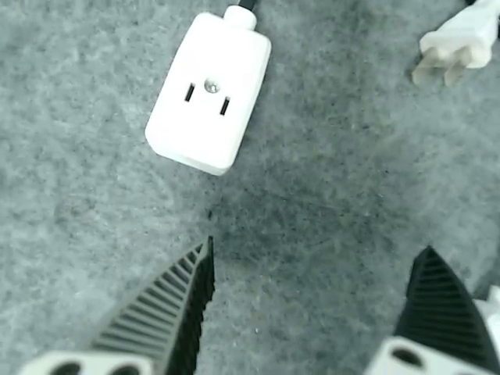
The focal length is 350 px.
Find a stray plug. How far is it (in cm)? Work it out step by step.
Pixel: (457, 43)
Edge pixels: (444, 23), (474, 68)
Apparent size = sqrt((474 - 444)^2 + (68 - 23)^2) = 54 px
True size ≈ 2.1 cm
Depth = focal length * true size / apparent size = 350 * 2.1 / 54 = 13.6 cm
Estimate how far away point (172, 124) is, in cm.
11.0
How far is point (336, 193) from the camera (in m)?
0.140
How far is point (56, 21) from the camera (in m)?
0.128
